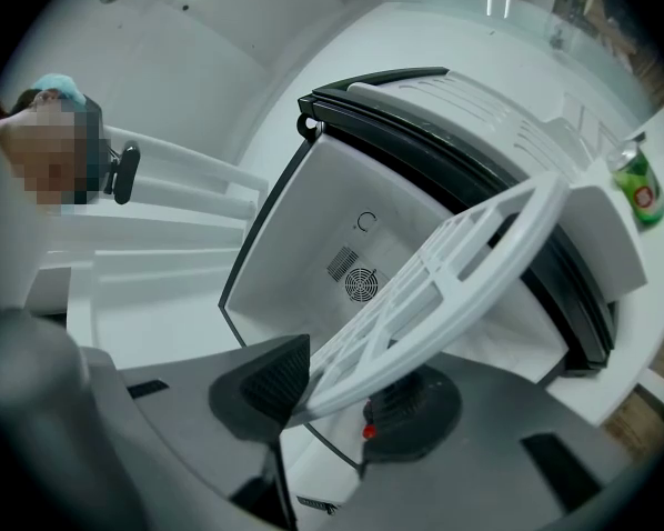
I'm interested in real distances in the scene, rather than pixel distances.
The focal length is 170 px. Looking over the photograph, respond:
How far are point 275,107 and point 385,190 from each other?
1.511 metres

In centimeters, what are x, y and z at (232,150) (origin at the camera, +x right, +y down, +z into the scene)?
(-98.2, -110.0, 128.9)

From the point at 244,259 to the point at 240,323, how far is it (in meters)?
0.145

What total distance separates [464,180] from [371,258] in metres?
0.289

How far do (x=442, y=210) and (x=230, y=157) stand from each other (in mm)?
1885

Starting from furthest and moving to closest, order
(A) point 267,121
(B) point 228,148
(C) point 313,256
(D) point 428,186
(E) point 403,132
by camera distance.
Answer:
(B) point 228,148
(A) point 267,121
(C) point 313,256
(D) point 428,186
(E) point 403,132

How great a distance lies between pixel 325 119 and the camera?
0.159m

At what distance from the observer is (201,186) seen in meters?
1.131

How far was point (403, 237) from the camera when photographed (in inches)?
13.52

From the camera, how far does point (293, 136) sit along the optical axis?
89.8cm

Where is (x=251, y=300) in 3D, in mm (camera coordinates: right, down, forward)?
(-185, 81, 363)

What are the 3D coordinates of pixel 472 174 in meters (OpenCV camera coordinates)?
(0.105, -0.067, 0.092)

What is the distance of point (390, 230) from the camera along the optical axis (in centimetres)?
35.7

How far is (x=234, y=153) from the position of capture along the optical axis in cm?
127.4

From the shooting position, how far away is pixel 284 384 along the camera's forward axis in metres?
0.076

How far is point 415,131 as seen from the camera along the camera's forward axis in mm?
105

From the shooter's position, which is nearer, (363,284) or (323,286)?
(363,284)

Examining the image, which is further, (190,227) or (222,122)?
(222,122)

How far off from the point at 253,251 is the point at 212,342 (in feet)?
2.093

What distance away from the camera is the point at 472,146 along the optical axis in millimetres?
89

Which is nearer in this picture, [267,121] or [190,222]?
[190,222]

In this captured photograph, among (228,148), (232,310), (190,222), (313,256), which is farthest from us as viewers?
(228,148)

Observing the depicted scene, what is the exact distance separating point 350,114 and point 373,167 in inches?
2.46
